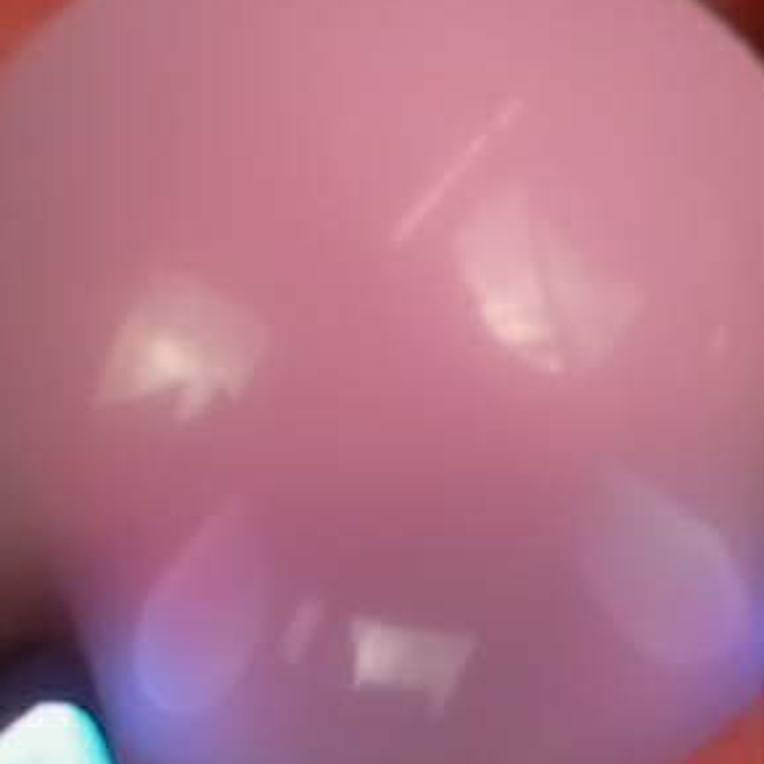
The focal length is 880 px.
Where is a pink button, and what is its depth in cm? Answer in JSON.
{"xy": [395, 342], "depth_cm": 5.6}
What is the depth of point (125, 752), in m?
0.063
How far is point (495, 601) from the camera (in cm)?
5.8
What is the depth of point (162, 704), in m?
0.061
